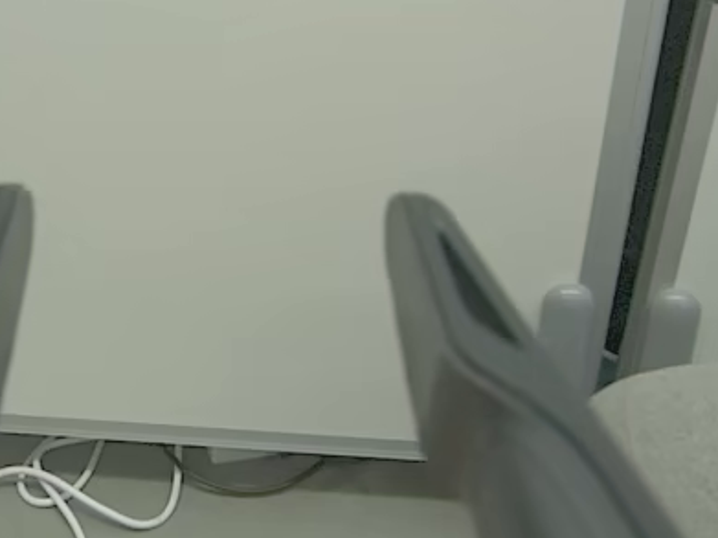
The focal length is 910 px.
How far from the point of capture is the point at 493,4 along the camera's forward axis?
2.095 ft

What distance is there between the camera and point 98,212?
2.301ft

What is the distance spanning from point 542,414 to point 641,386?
42.1 centimetres

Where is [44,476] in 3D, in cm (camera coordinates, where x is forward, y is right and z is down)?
(81.4, -28.9, 19.2)

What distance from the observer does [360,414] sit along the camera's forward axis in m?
0.804

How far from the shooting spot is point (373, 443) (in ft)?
2.690

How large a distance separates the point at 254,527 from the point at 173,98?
0.394m

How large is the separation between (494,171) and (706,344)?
233mm

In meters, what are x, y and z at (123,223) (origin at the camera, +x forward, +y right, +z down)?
(0.707, -0.190, -0.036)

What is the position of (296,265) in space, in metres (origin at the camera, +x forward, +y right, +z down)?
(0.732, -0.052, -0.003)

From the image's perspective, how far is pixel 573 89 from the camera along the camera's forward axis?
0.672 meters

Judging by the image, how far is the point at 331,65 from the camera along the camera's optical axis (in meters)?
0.653

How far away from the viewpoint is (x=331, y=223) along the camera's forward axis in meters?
0.715

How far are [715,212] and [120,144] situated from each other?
0.456 metres

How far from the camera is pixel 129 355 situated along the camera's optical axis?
0.769 meters

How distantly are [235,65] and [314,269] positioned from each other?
0.180m

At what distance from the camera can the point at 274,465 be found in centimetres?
87.8
